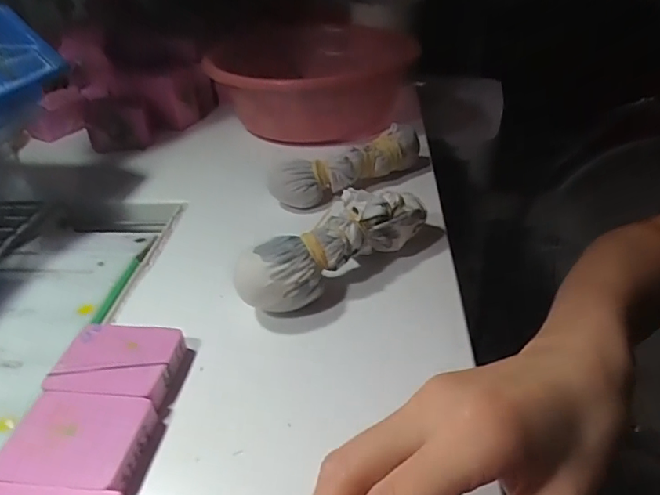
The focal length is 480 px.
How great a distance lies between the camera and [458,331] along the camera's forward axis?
424 mm

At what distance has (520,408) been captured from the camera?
15.5 centimetres

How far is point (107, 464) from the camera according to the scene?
249mm

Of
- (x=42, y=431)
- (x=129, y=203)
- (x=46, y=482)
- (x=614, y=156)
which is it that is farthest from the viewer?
(x=614, y=156)

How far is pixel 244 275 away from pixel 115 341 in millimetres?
93

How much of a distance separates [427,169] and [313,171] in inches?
5.16

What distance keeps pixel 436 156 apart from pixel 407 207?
0.32 m

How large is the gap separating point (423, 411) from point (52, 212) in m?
0.47

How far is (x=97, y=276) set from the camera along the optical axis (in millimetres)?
386

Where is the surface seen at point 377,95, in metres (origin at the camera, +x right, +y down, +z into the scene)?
(0.054, -0.174, 0.553)

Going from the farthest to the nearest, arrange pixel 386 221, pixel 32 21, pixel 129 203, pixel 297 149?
pixel 32 21
pixel 297 149
pixel 129 203
pixel 386 221

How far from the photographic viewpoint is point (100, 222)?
0.49m

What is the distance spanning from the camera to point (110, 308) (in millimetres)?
367

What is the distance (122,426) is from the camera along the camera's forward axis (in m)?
0.27

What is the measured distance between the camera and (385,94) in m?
0.56

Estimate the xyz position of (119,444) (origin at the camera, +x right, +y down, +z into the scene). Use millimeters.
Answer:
(-113, 106, 258)

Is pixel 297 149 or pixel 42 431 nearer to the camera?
pixel 42 431

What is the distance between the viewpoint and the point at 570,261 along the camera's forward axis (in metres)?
0.96

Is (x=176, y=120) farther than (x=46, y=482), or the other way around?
(x=176, y=120)

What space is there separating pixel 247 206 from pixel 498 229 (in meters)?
0.54

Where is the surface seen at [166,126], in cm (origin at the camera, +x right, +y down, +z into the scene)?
(-22.8, -16.9, 67.2)

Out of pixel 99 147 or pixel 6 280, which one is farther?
pixel 99 147

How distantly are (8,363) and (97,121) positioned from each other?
359 mm
